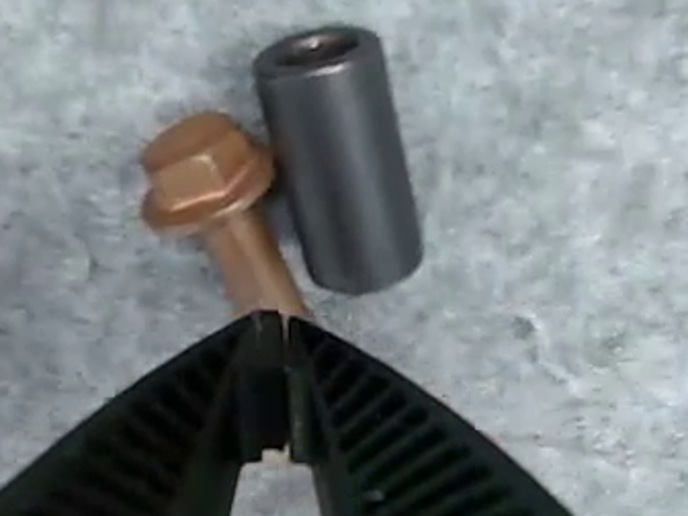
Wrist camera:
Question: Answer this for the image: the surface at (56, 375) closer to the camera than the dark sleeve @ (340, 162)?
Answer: nope

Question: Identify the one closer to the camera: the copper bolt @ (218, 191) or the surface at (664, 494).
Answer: The copper bolt @ (218, 191) is closer.

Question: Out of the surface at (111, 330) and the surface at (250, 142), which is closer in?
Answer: The surface at (250, 142), by the look of it.

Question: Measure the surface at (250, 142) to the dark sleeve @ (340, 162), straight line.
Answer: About 1.5 centimetres, straight-line.

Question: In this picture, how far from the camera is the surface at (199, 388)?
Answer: Close to 11.8 centimetres.

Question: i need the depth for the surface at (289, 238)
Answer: Its depth is about 15.0 centimetres.

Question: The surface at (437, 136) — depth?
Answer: Roughly 14.1 centimetres.

